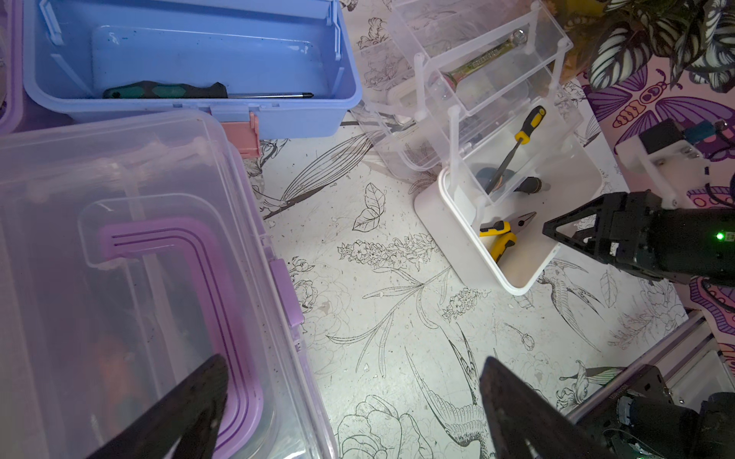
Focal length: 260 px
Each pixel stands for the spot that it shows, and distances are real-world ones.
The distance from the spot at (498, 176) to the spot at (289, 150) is 12.7 in.
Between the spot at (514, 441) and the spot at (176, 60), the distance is 16.2 in.
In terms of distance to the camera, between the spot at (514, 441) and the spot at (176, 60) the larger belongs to the spot at (176, 60).
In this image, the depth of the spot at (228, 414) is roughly 5.1 in.
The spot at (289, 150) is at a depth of 12.3 in.
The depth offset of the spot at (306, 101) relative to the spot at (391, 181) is -3.8 in.
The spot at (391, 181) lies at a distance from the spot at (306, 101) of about 5.8 in.
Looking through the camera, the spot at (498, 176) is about 16.2 in away.
